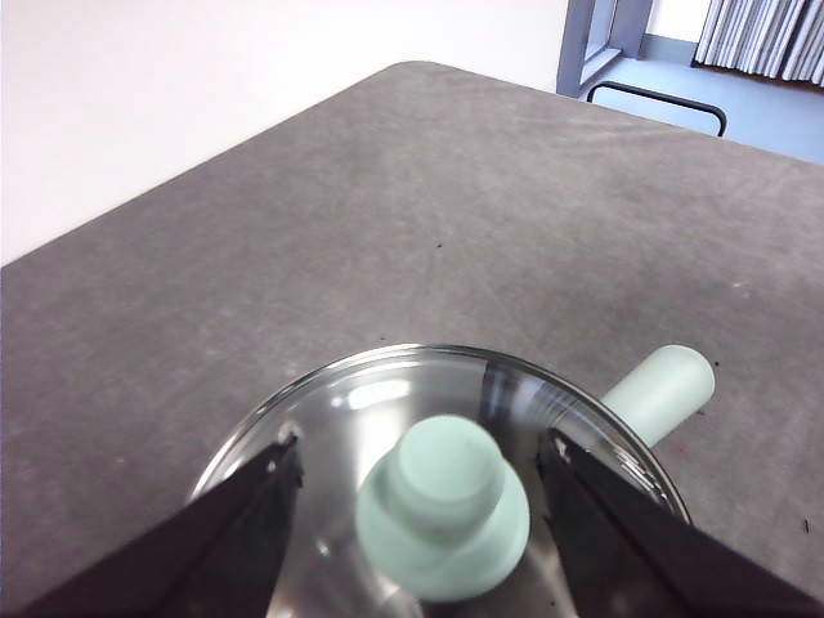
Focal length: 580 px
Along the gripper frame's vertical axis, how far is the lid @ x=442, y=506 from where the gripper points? 2.8 cm down
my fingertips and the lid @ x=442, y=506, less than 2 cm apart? nope
